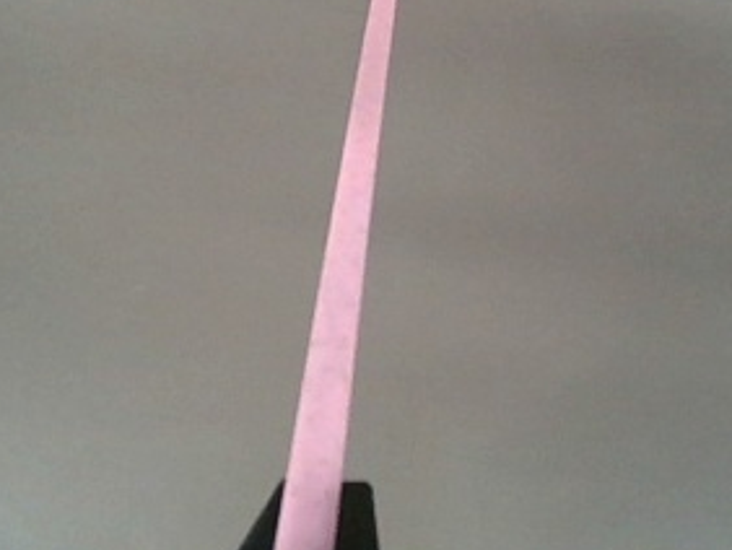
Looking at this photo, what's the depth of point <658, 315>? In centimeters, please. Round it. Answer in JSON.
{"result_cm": 57}

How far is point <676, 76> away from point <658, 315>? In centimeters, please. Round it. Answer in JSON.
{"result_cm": 14}

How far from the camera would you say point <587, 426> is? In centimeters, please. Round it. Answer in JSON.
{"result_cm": 60}

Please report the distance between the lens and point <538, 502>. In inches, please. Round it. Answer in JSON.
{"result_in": 25}

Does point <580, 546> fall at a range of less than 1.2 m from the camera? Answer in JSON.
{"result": true}

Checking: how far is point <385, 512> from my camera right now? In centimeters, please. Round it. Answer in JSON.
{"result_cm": 63}

